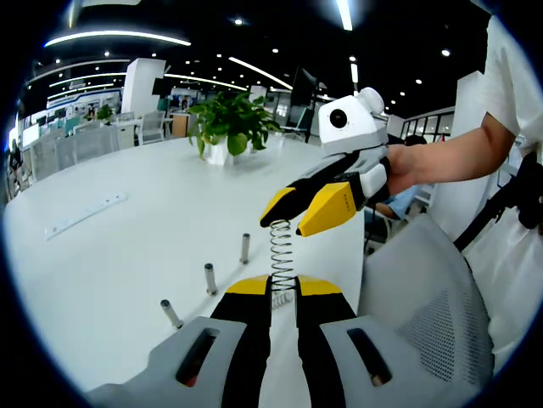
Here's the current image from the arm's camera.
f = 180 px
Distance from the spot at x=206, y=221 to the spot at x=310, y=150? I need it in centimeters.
117.8 centimeters
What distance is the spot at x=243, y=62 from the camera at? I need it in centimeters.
426.5 centimeters
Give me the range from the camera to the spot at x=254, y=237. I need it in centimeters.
35.0 centimeters
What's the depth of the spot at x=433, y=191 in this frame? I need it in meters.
1.727 meters
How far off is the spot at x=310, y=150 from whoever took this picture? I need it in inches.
54.4 inches
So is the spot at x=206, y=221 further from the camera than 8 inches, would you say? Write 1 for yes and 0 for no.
1
